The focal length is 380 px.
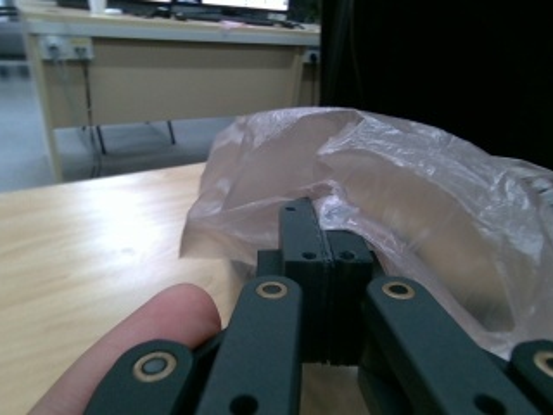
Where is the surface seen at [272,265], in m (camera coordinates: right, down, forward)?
(-0.001, 0.015, 0.094)

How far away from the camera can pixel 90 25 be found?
4.373 feet

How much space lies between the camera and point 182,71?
162.0cm

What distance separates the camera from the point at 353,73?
1374 mm

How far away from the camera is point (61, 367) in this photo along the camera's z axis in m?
0.269

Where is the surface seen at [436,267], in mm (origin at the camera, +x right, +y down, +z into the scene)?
(60, 22, 141)

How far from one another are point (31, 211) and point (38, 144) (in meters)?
1.906

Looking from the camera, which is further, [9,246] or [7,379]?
[9,246]

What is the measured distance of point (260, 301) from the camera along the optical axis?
69mm

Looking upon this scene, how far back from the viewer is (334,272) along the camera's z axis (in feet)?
0.275

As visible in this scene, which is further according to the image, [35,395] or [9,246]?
[9,246]

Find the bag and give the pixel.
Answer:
(431,199)

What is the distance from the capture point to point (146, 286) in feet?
1.148

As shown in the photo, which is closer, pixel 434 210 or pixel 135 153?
pixel 434 210

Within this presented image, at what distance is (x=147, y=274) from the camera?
14.33 inches

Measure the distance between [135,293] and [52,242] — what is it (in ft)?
0.400

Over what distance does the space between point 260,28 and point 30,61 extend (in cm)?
94.1
